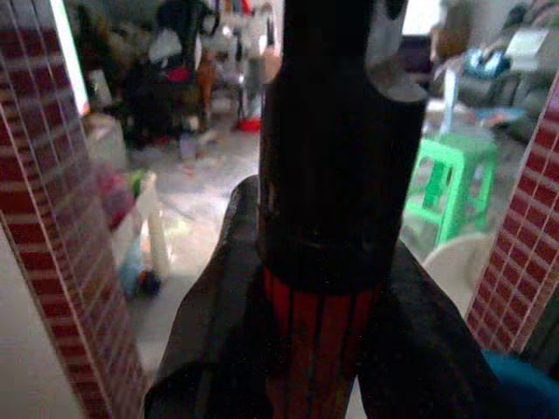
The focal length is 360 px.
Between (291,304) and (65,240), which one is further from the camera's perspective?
(65,240)

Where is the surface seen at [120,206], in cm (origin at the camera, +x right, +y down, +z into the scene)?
(-40.5, -0.5, 89.4)

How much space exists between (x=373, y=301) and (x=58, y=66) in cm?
63.4

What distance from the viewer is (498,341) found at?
778 mm

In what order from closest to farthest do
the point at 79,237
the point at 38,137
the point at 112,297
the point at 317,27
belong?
the point at 317,27, the point at 38,137, the point at 79,237, the point at 112,297

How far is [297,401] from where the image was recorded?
73 millimetres

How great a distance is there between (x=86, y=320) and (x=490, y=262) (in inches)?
32.93

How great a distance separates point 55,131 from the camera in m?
0.52

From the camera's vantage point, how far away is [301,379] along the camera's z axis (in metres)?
0.07

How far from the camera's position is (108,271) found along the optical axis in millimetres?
696

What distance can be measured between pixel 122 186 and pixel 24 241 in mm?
419

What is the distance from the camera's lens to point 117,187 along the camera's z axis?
2.936ft

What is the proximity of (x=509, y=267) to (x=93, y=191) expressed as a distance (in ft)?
2.76

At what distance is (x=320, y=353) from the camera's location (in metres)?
0.07

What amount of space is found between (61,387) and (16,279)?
25.2 cm

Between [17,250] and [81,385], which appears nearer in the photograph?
[17,250]

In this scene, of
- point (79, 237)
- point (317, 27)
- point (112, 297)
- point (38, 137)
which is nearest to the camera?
point (317, 27)

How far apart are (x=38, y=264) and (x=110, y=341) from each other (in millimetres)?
244

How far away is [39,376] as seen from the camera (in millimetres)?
650

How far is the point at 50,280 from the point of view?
1.773ft

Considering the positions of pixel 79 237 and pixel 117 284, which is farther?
pixel 117 284

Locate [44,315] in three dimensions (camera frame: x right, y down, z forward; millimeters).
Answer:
(-386, 175, 577)

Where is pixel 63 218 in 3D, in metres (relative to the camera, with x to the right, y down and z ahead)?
(-0.328, 0.015, 0.534)
